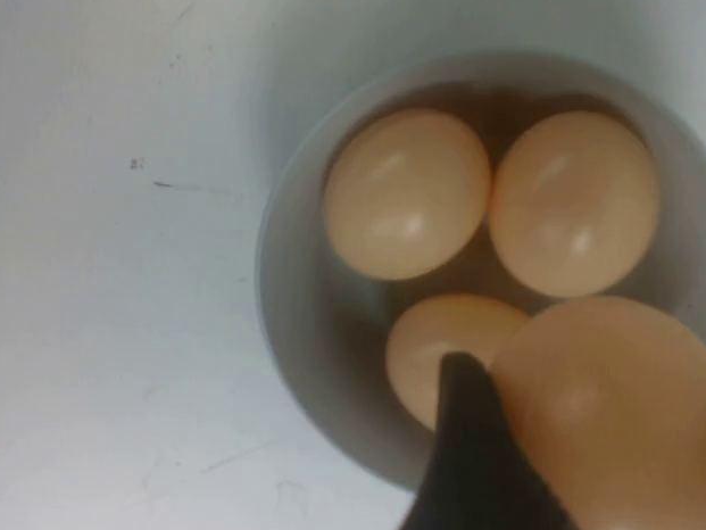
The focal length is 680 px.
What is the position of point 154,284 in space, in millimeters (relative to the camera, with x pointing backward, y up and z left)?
(-246, -7, 71)

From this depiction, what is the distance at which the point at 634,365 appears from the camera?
0.394 ft

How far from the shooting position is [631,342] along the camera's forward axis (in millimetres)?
123

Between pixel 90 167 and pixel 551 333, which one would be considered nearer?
pixel 551 333

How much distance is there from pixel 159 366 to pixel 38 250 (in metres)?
0.061

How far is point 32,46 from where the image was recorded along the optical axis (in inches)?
9.38

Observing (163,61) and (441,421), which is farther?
(163,61)

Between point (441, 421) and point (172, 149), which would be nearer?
point (441, 421)

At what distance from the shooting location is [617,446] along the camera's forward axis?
4.43 inches

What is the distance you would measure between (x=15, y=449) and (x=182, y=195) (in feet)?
0.400

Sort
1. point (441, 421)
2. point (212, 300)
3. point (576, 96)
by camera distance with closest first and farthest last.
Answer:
point (441, 421)
point (576, 96)
point (212, 300)

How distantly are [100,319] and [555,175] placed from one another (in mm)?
167

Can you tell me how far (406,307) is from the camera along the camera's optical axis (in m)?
0.225

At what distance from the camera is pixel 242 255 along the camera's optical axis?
23.9 centimetres

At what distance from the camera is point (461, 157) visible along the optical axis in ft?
0.600

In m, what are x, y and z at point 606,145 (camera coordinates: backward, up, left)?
(-0.175, 0.030, -0.064)

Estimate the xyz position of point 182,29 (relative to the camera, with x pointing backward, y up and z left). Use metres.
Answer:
(-0.229, 0.078, 0.056)

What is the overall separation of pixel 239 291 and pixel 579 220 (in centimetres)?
12.0

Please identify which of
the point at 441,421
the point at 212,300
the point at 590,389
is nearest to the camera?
the point at 441,421

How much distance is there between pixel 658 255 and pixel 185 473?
18.0 centimetres

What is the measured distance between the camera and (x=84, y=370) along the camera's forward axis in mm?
255

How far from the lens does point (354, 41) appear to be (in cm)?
22.0

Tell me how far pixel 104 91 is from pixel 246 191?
0.060 m
